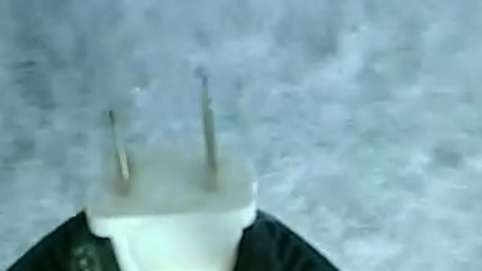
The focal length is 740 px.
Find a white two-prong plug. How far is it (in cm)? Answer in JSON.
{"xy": [172, 209], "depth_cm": 10.8}
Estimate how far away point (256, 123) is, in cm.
13.9
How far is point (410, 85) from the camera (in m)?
0.14
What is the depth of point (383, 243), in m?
0.15
